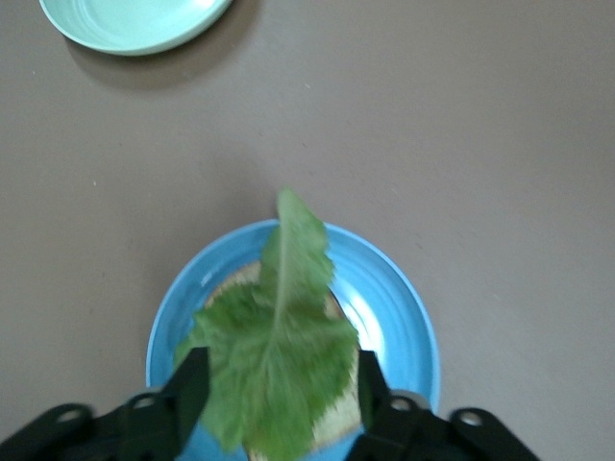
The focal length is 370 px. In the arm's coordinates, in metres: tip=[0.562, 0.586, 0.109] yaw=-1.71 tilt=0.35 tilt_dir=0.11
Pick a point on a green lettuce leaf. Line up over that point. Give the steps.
Green lettuce leaf: pixel (279, 336)
Spot straight below the gripper: (304, 351)
Offset right in the picture ~ -0.016 m
Offset up in the picture ~ 0.010 m
Picture right, in the arm's axes = (cos(yaw), sin(yaw)) = (cos(-1.71), sin(-1.71)) = (-0.139, -0.990)
Picture up, in the arm's axes = (-sin(yaw), cos(yaw)) = (0.990, -0.139)
Move = offset right * picture right + offset up * picture up = -0.016 * (-0.139, -0.990) + 0.010 * (0.990, -0.139) = (0.012, 0.014) m
Goal = tip + move = (0.562, 0.586) + (0.012, 0.014) = (0.574, 0.600) m
Length of the move = sqrt(0.012**2 + 0.014**2) = 0.018 m
Lined up before the move (within 0.02 m)? 0.018 < 0.02, so yes
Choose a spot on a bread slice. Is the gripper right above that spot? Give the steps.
Bread slice: pixel (336, 427)
Spot straight below the gripper: (304, 351)
Offset right in the picture ~ 0.019 m
Offset up in the picture ~ -0.052 m
Picture right, in the arm's axes = (cos(yaw), sin(yaw)) = (cos(-1.71), sin(-1.71)) = (-0.139, -0.990)
Picture up, in the arm's axes = (-sin(yaw), cos(yaw)) = (0.990, -0.139)
Move = offset right * picture right + offset up * picture up = 0.019 * (-0.139, -0.990) + (-0.052) * (0.990, -0.139) = (-0.054, -0.012) m
Goal = tip + move = (0.562, 0.586) + (-0.054, -0.012) = (0.508, 0.574) m
Length of the move = sqrt((-0.054)**2 + (-0.012)**2) = 0.055 m
Lined up (within 0.02 m)? 0.055 >= 0.02, so no
